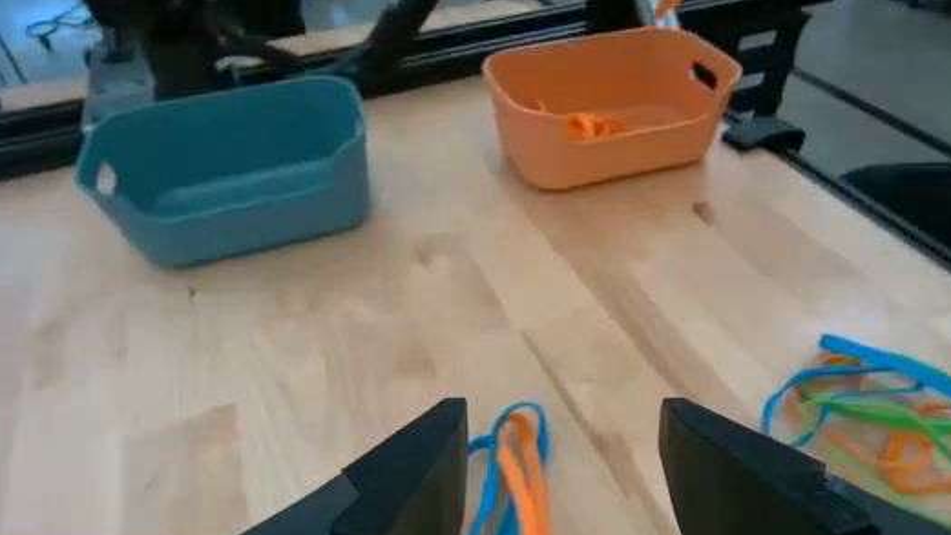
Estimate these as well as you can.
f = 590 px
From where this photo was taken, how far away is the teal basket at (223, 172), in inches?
15.4 inches
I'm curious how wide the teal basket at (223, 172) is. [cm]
14.1 centimeters
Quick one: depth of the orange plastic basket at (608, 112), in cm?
44.5 centimeters
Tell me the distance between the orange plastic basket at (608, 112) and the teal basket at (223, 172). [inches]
10.9 inches
